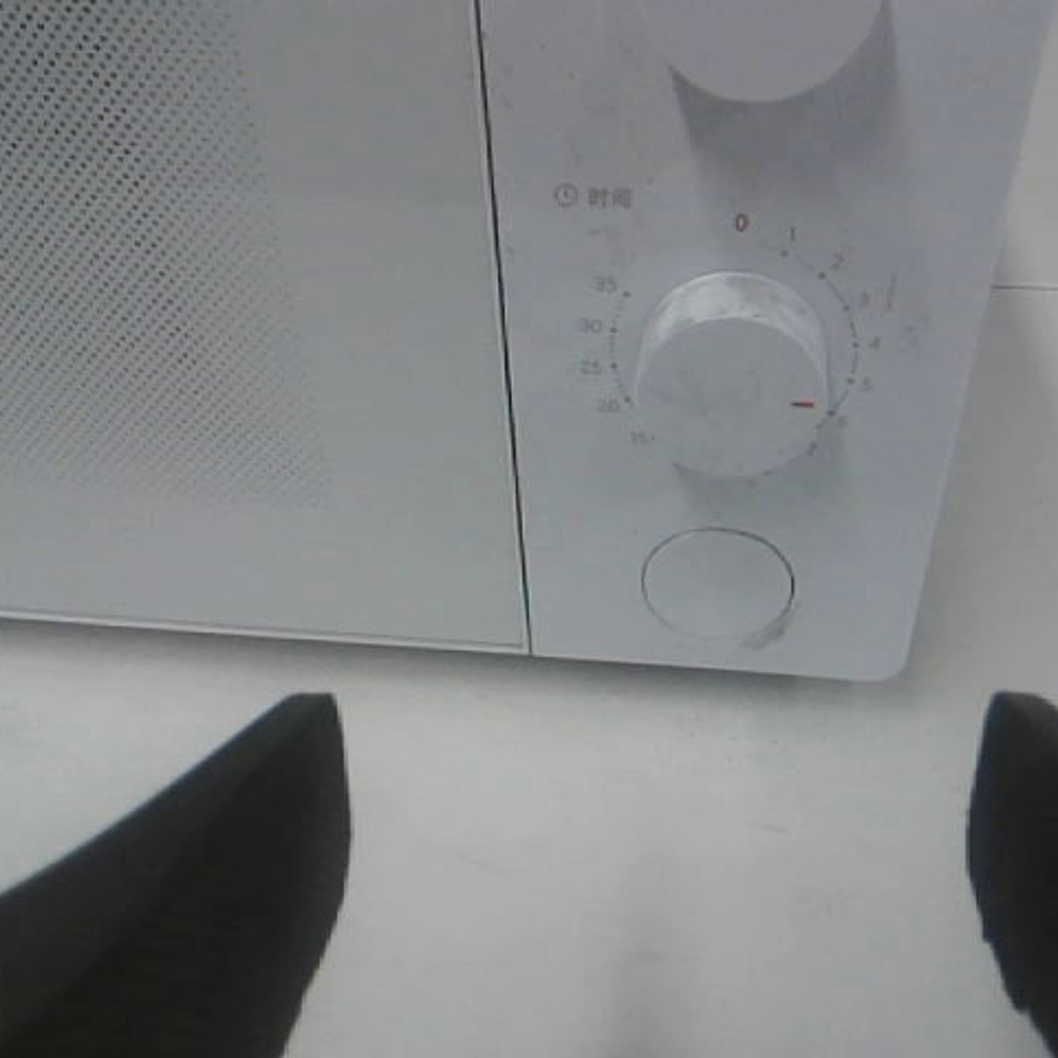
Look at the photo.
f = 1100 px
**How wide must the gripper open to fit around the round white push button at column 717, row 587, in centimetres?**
3.5

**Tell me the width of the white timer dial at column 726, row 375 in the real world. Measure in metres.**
0.036

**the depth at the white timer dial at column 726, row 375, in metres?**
0.204

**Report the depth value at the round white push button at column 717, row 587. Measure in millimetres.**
259

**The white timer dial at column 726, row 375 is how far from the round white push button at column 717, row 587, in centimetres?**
7.0

